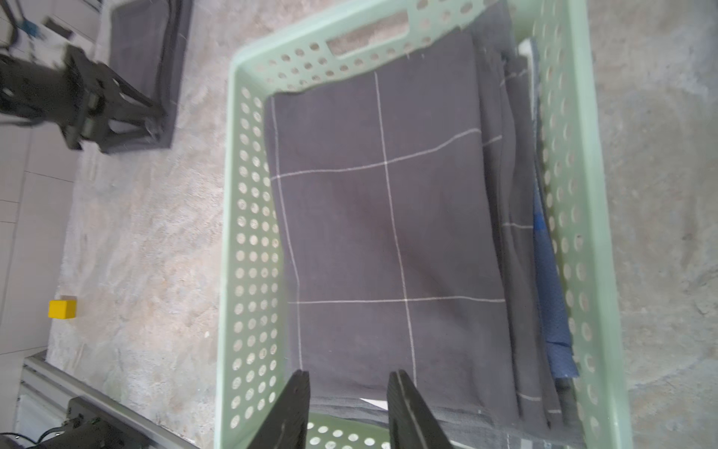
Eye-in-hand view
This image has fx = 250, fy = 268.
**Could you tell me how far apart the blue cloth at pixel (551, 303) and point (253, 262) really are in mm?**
about 230 mm

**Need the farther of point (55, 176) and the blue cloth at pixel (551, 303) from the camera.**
point (55, 176)

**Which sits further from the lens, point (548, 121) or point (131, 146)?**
point (131, 146)

